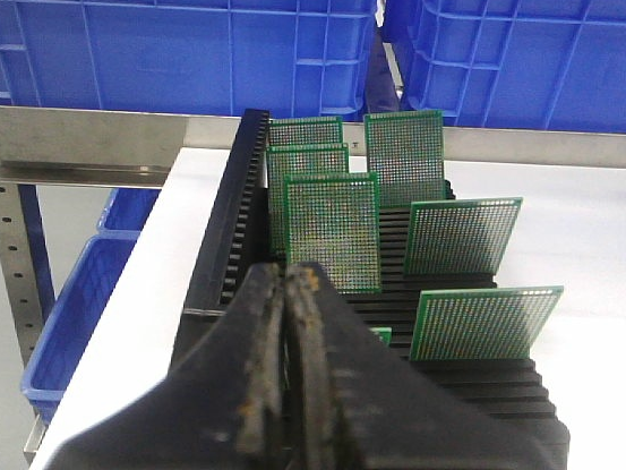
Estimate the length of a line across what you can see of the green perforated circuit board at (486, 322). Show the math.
Real span ≈ 6.4 cm
Opposite edges: (415, 324), (545, 322)
Span in the image = sqrt((545 - 415)^2 + (324 - 322)^2) = 130 px
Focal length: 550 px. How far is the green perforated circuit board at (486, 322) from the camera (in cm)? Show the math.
Depth = focal length * real span / span in the image = 550 * 6.4 / 130 = 27.1 cm
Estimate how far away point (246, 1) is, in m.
0.52
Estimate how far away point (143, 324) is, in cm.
35.8
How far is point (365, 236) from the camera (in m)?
0.35
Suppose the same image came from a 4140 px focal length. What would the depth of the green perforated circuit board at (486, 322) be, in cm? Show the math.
Depth = focal length * real span / span in the image = 4140 * 6.4 / 130 = 203.8 cm
